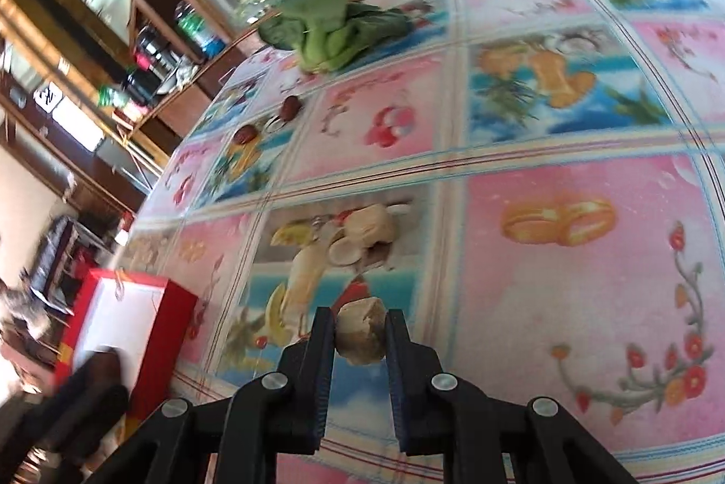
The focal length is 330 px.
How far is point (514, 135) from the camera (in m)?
0.165
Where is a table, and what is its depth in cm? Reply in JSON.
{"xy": [579, 298], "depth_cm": 10.8}
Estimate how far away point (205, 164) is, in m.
0.390
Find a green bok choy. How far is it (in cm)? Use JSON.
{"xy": [327, 25], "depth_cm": 28.8}
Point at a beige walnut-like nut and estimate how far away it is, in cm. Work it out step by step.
Position in the image: (359, 331)
Edges: (361, 299), (361, 365)
Apparent size = 365 - 299 = 66 px
Actual size ≈ 2.4 cm
Depth = focal length × actual size / apparent size = 330 × 2.4 / 66 = 12.0 cm
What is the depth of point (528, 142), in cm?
15.8
